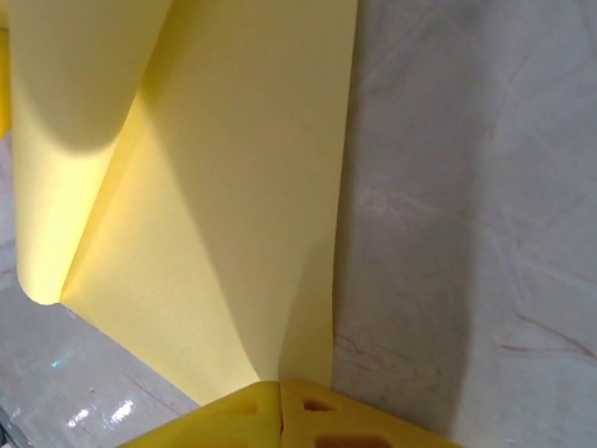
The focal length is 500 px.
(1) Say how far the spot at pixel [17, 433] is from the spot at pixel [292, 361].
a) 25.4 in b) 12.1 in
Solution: b
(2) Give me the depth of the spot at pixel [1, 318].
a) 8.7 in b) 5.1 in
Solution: a
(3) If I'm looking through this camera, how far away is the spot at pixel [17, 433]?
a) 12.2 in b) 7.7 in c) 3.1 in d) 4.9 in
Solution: a
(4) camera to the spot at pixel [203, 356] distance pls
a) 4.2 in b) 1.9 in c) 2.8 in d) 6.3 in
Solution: a
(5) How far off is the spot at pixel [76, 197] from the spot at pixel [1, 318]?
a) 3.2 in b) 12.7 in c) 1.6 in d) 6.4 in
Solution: d
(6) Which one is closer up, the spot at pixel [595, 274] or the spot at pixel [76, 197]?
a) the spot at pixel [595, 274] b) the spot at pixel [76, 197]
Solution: a
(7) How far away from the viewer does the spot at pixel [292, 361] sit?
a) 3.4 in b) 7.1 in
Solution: a
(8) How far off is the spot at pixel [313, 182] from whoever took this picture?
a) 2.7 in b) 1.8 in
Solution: a
